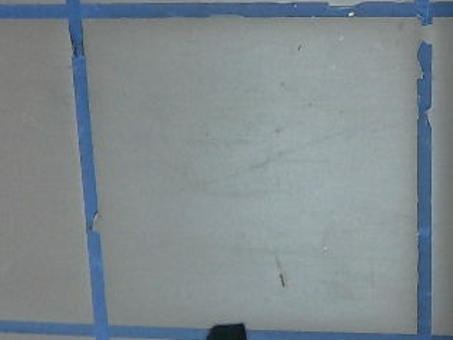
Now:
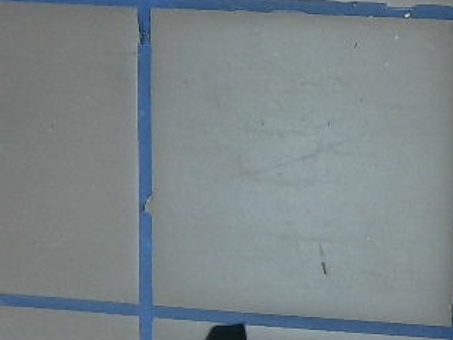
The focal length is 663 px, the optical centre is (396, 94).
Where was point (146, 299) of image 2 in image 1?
[101, 318]
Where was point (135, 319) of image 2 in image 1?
[91, 339]
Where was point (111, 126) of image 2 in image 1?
[51, 144]
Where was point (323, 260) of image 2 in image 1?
[280, 272]
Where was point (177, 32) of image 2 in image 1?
[111, 43]
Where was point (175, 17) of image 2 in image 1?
[108, 28]
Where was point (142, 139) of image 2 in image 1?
[84, 156]
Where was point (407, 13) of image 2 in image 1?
[351, 12]
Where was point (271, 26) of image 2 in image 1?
[210, 32]
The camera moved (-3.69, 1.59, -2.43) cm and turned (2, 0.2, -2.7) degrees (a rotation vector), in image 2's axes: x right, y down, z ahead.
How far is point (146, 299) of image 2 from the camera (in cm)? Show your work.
In image 1: (101, 318)
Lens distortion: small
With the camera's turn undone = (101, 318) rotated by (-2, -0.2, 2.7) degrees = (84, 330)
Shift in x = 84 − 146 = -62 px
Pixels from centre = 84 − 396 = -312 px
Depth = (focal length × move right − pixels from centre × move ahead) / shift = (663 × (-3.69) − (-312) × (-2.43)) / (-62) = (-2446.47 − 758.16) / (-62) = -3204.63 / (-62) = 51.7 cm
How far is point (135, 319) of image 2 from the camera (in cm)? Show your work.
In image 1: (91, 339)
Lens distortion: small
With the camera's turn undone = (91, 339) rotated by (-2, -0.2, 2.7) degrees = (72, 351)
Shift in x = 72 − 135 = -63 px
Pixels from centre = 72 − 396 = -324 px
Depth = (focal length × move right − pixels from centre × move ahead) / shift = (663 × (-3.69) − (-324) × (-2.43)) / (-63) = (-2446.47 − 787.32) / (-63) = -3233.79 / (-63) = 51.3 cm
